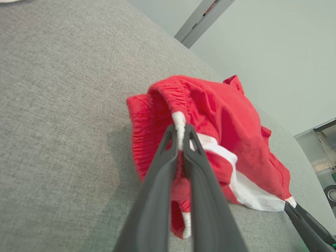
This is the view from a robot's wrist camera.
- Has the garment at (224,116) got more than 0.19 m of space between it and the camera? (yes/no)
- no
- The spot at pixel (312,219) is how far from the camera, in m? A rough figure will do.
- I'd estimate 0.23 m.
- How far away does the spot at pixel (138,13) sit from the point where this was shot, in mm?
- It's about 278 mm away.
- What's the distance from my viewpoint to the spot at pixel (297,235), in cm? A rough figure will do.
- About 25 cm.
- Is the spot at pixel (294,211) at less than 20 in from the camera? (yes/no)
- yes
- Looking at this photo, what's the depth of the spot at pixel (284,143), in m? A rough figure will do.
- 0.43 m.
